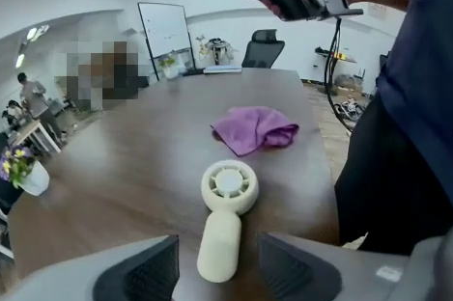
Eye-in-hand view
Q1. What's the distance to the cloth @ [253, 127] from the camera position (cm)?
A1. 27.7 centimetres

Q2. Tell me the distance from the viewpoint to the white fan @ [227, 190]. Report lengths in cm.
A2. 16.9 centimetres

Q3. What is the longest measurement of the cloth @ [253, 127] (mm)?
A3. 149 millimetres

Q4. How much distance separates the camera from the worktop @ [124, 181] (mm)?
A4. 255 millimetres

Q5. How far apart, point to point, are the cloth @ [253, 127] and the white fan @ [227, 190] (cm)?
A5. 16.2 centimetres

